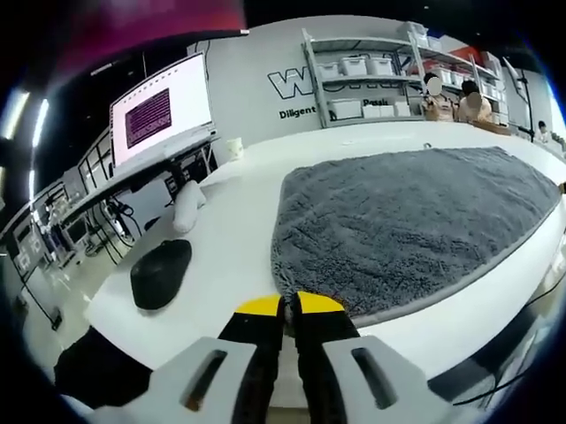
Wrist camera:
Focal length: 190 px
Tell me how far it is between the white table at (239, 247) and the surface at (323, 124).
approximately 261.5 cm
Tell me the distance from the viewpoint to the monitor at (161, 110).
approximately 33.9 cm
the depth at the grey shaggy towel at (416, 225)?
approximately 14.6 cm
